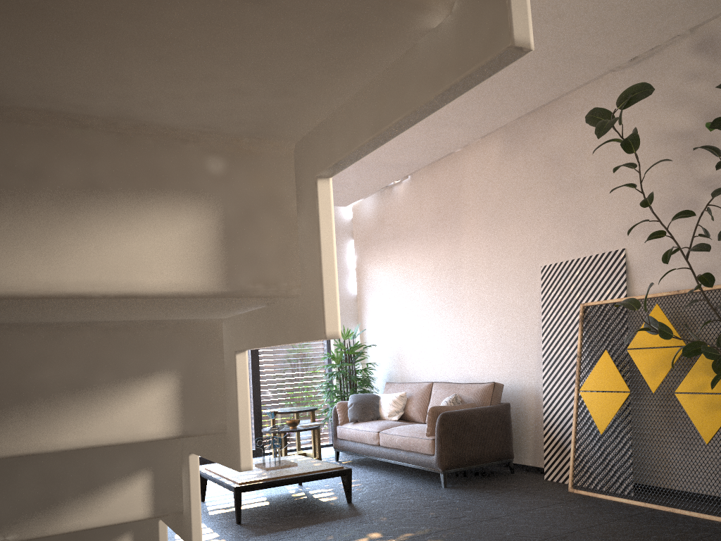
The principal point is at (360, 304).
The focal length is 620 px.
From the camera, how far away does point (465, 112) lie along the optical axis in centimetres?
573

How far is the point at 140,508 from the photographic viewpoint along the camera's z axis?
1128 mm

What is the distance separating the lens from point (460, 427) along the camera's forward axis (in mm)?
5836

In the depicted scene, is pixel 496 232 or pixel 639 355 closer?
pixel 639 355

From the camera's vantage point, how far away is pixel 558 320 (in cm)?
584

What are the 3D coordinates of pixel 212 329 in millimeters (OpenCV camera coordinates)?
(-221, 36, 928)

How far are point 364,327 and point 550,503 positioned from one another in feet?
15.2

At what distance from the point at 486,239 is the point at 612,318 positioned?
187cm

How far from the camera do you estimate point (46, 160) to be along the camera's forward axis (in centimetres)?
57

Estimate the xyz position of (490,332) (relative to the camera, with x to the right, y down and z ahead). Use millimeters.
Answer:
(1408, 304, 6758)

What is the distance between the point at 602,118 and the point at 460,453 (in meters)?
3.16

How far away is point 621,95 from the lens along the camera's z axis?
4062 mm

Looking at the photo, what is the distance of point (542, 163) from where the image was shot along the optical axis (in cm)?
607

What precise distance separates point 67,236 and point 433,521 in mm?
4437

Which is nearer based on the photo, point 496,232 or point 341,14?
point 341,14

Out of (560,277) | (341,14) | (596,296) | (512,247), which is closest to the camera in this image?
(341,14)

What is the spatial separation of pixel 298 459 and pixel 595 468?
2.67m

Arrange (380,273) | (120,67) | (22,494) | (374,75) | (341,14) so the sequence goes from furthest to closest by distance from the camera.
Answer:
(380,273), (22,494), (374,75), (120,67), (341,14)

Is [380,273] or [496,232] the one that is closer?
[496,232]

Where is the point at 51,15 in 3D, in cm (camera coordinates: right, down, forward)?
(-21, -19, 42)

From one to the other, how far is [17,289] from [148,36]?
25 centimetres

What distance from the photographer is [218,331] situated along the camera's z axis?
0.93 m

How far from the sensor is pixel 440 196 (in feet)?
24.6
